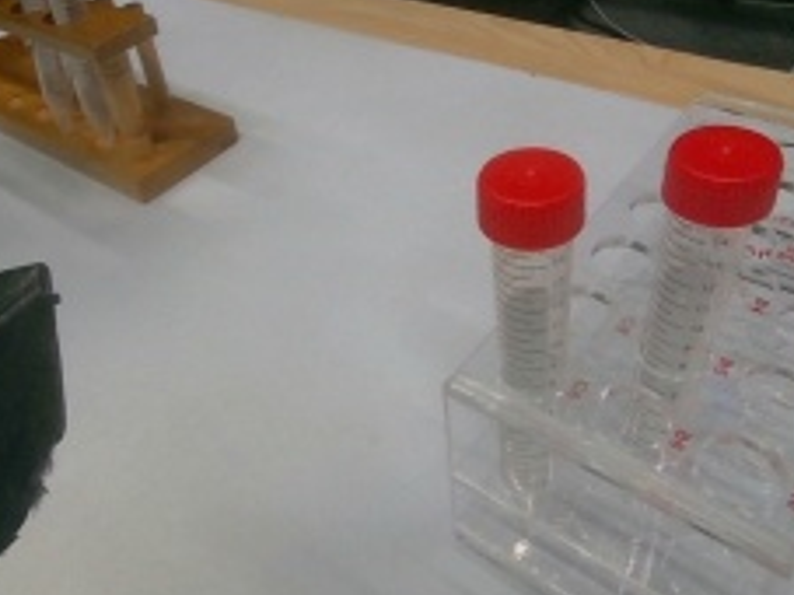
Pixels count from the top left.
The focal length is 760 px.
Moving a pointer rightward across the image, is the red cap at x=529, y=180 reached after the red-capped test tube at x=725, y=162?
=> no
If the arm adds an item to the right end of the row formed by the red-capped test tube and the red cap at x=529, y=180, which one does it go next to, the red cap at x=529, y=180 or the red-capped test tube?
=> the red-capped test tube
